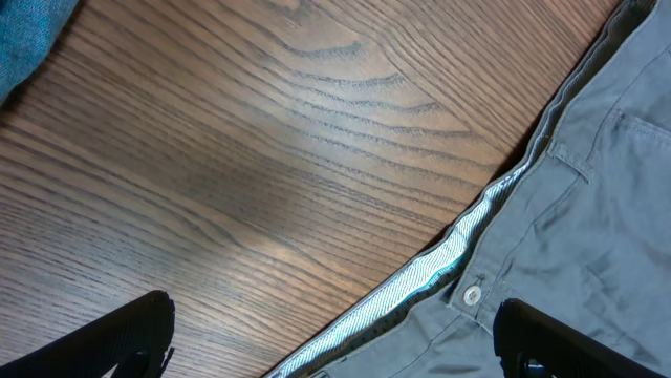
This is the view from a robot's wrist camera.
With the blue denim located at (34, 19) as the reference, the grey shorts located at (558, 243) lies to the right in the picture.
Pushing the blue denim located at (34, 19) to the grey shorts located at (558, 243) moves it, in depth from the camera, farther
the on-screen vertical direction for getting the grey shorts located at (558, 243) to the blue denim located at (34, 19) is up
